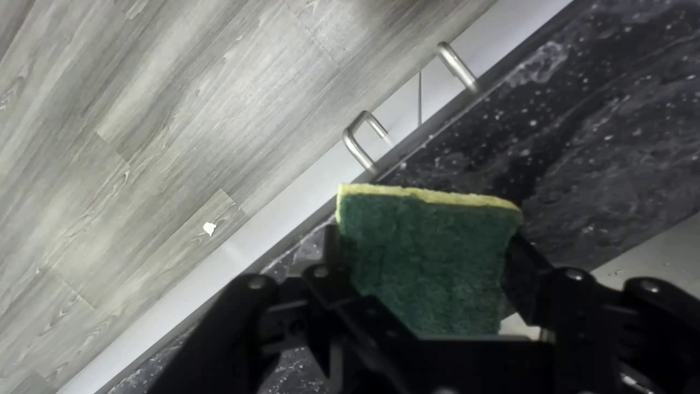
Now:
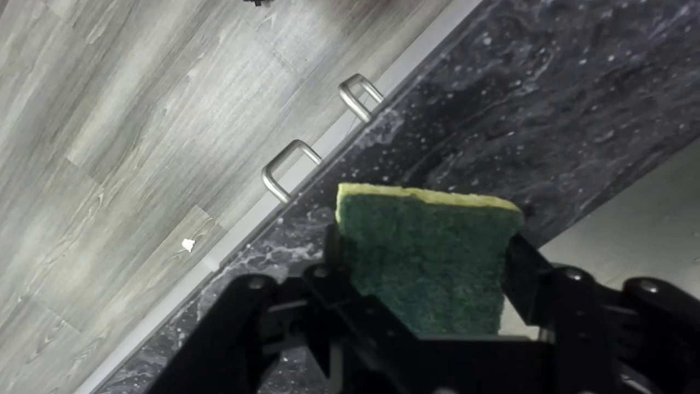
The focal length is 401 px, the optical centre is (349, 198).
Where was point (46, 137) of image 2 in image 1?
[78, 110]
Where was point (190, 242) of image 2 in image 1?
[211, 226]
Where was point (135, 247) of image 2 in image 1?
[156, 227]
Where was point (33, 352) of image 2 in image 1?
[47, 325]
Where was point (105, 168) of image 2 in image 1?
[133, 145]
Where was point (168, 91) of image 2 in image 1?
[203, 72]
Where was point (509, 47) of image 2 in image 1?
out of view
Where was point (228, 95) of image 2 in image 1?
[263, 80]
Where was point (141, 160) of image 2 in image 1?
[170, 139]
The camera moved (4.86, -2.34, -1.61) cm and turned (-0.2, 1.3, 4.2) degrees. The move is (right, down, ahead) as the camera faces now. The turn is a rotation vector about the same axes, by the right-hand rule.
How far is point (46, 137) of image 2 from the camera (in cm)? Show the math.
In image 1: (78, 110)
Lens distortion: small
With the camera's turn undone = (78, 110) rotated by (0.2, -1.3, -4.2) degrees = (58, 128)
Shift in x = 58 − 46 = 12 px
Pixels from centre = 58 − 349 = -291 px
Depth = (focal length × move right − pixels from centre × move ahead) / shift = (401 × 4.86 − (-291) × (-1.61)) / 12 = (1948.86 − 468.51) / 12 = 1480.35 / 12 = 123.4 cm
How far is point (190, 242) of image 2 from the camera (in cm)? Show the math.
In image 1: (211, 226)
Lens distortion: small
With the camera's turn undone = (211, 226) rotated by (0.2, -1.3, -4.2) degrees = (203, 235)
Shift in x = 203 − 190 = 13 px
Pixels from centre = 203 − 349 = -146 px
Depth = (focal length × move right − pixels from centre × move ahead) / shift = (401 × 4.86 − (-146) × (-1.61)) / 13 = (1948.86 − 235.06) / 13 = 1713.8 / 13 = 131.8 cm
